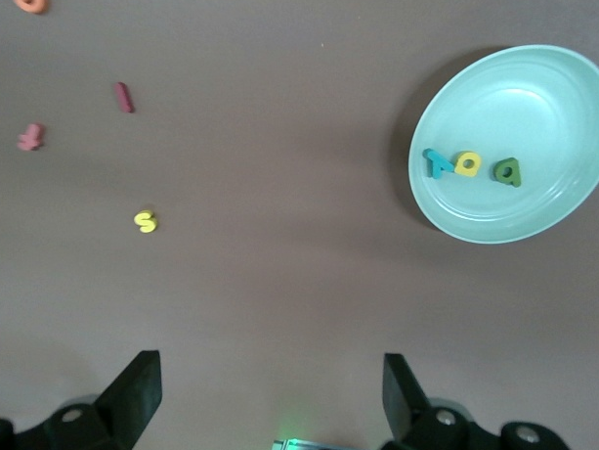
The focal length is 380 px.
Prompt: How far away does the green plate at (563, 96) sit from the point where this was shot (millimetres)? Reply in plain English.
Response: The green plate at (563, 96) lies at roughly 360 mm from the camera.

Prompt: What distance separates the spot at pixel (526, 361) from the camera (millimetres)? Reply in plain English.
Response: The depth of the spot at pixel (526, 361) is 525 mm.

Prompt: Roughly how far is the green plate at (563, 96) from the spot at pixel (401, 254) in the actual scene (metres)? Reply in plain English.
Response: The segment joining the green plate at (563, 96) and the spot at pixel (401, 254) has a length of 0.23 m.

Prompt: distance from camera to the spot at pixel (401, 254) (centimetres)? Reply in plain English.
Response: From where the picture was taken, the spot at pixel (401, 254) is about 45 cm away.

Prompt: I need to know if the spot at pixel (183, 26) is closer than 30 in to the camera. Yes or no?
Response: Yes.

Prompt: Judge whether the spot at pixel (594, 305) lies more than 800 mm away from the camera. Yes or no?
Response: No.

